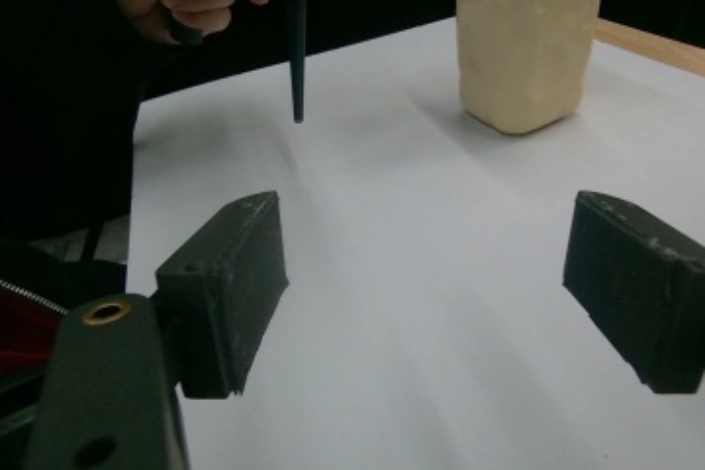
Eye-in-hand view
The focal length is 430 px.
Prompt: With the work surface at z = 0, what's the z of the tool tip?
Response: The drop is 10.4 centimetres.

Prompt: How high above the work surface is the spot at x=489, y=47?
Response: It's 7.0 centimetres up.

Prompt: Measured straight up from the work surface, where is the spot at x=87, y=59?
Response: It's 9.3 centimetres up.

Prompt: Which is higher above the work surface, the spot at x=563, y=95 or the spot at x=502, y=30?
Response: It's the spot at x=502, y=30.

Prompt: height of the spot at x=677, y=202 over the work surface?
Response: Its height is 0.0 centimetres.

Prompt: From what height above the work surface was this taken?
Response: The camera is at 18.5 centimetres.

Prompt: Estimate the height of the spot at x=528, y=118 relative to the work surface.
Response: It's 1.9 centimetres up.

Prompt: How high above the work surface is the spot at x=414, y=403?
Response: Its height is 0.0 centimetres.

